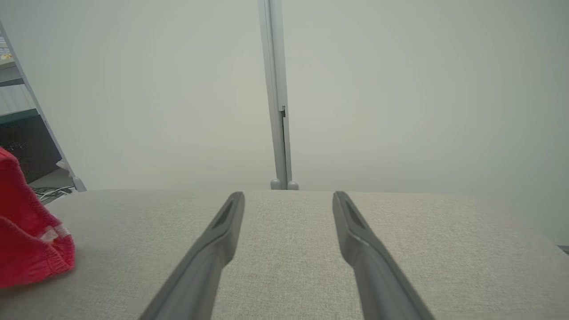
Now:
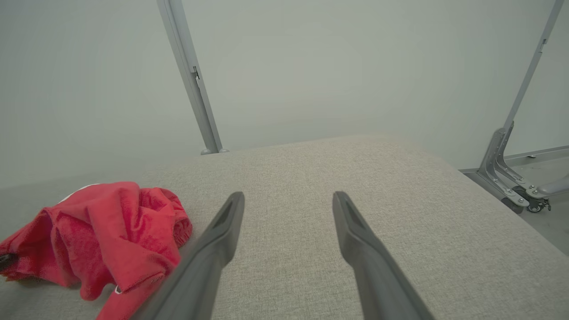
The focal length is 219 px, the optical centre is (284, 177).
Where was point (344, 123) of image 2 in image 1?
[424, 176]
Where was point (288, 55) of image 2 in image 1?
[375, 104]
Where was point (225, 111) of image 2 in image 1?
[302, 149]
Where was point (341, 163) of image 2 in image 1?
[437, 233]
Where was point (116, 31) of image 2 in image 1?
[224, 72]
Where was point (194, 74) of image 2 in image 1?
[282, 112]
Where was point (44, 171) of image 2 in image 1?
[138, 177]
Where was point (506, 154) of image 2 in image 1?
out of view
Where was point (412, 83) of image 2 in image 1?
[511, 145]
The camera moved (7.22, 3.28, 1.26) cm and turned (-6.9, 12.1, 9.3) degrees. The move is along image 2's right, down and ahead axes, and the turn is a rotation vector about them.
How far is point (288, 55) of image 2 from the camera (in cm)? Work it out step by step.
In image 1: (375, 104)
Lens distortion: small
Without the rotation = (375, 104) rotated by (6.9, -12.1, -9.3) degrees = (313, 68)
Disparity in x = 313 - 288 = 25 px
Pixels from centre = 313 - 284 = 29 px
Depth = (focal length * move right - pixels from centre * move ahead) / disparity = (219 * 7.22 - 29 * 1.26) / 25 = (1581.18 - 36.54) / 25 = 1544.64 / 25 = 61.8 cm
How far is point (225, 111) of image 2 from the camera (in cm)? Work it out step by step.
In image 1: (302, 149)
Lens distortion: small
Without the rotation = (302, 149) rotated by (6.9, -12.1, -9.3) degrees = (248, 123)
Disparity in x = 248 - 225 = 23 px
Pixels from centre = 248 - 284 = -36 px
Depth = (focal length * move right - pixels from centre * move ahead) / disparity = (219 * 7.22 - (-36) * 1.26) / 23 = (1581.18 - (-45.36)) / 23 = 1626.54 / 23 = 70.7 cm
